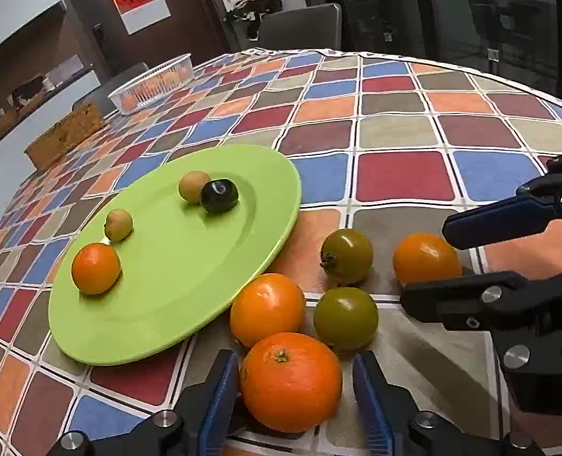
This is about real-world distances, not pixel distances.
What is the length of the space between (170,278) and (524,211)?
0.206 metres

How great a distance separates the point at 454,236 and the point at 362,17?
75.57 inches

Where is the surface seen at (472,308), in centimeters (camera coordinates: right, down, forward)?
(6.4, 2.5, 9.2)

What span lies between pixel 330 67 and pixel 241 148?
0.331 metres

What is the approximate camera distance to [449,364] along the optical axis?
0.385 ft

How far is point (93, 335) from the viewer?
174 millimetres

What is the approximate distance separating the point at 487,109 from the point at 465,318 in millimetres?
289

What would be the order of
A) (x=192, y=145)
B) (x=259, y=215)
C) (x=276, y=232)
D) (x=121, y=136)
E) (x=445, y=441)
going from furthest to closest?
(x=121, y=136), (x=192, y=145), (x=259, y=215), (x=276, y=232), (x=445, y=441)

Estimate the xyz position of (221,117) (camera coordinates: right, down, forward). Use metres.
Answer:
(-0.086, -0.161, 0.446)

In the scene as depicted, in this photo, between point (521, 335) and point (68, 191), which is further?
point (68, 191)

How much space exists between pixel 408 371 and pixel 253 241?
0.369ft

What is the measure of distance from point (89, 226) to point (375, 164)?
267mm

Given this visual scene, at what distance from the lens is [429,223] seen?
18.3 centimetres

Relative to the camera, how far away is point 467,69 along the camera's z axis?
14.45 inches

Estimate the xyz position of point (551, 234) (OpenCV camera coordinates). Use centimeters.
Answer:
(16.3, -0.3, 14.7)

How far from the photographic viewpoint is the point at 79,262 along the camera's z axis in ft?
0.668

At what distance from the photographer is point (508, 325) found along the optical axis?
0.072 meters

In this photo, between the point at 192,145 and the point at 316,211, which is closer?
the point at 316,211

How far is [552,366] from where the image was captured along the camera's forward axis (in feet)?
0.150

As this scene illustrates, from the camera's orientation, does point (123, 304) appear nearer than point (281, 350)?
No

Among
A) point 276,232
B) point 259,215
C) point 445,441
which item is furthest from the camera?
point 259,215

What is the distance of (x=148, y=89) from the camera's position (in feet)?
2.564

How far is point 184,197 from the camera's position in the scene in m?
0.258
